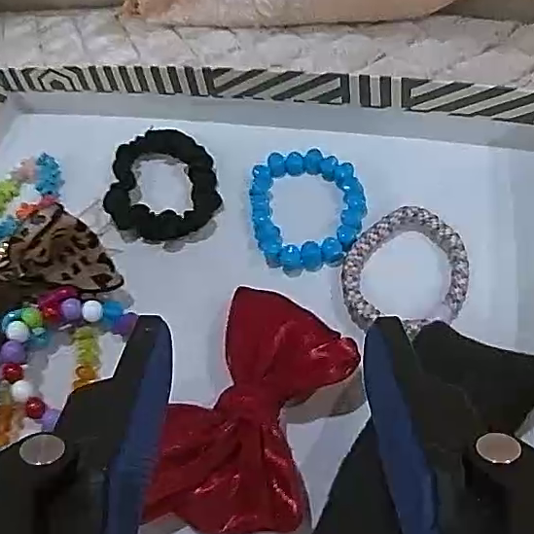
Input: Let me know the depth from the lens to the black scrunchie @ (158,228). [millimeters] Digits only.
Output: 282
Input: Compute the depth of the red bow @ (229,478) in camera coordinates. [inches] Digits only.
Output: 7
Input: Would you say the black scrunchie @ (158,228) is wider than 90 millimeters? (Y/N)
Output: N.
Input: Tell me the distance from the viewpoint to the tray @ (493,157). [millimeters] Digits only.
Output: 281
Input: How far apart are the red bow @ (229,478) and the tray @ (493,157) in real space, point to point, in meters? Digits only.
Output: 0.19
